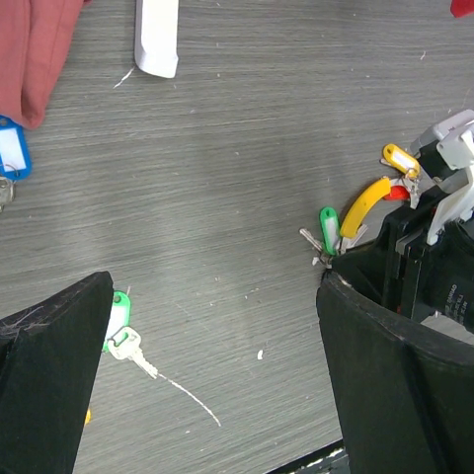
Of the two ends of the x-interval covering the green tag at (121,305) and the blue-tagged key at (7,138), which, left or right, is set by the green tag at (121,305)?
right
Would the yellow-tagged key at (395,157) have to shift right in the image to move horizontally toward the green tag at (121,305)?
no
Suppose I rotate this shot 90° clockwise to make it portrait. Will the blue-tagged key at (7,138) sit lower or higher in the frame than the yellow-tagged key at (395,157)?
higher
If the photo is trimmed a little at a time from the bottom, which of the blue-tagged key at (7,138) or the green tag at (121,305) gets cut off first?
the green tag
